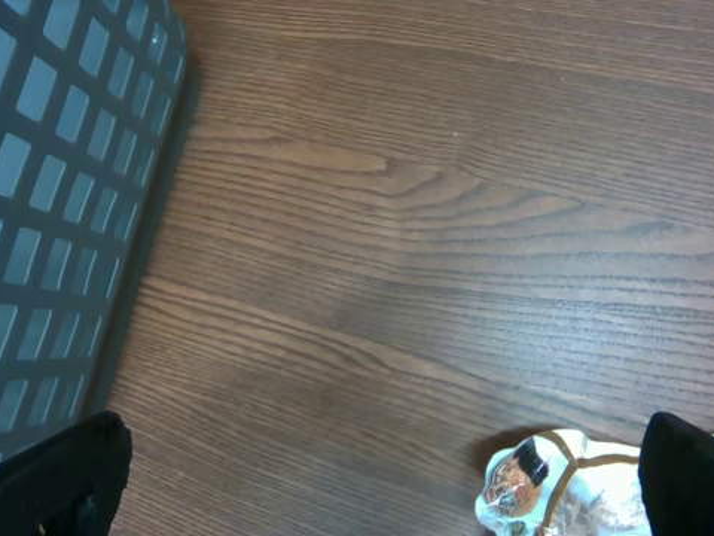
I'd like the distance from the camera to point (x=533, y=72). Don't use digits.
Answer: Thirty-three centimetres
what's the real distance point (x=621, y=256) to point (x=533, y=72)
Don't use digits.
Answer: Fourteen centimetres
Does point (x=235, y=268) fall at a range of less than 70 centimetres from the camera?
Answer: Yep
Can you measure point (x=174, y=408) to point (x=473, y=99)? Don't use digits.
Answer: Twenty-nine centimetres
Along the viewing direction, how far away is point (x=619, y=115)? Don't use digits.
Answer: Thirty-one centimetres
Please tell me the depth of point (x=604, y=96) as seen from the camera. Don't use digits.
Answer: Thirty-two centimetres
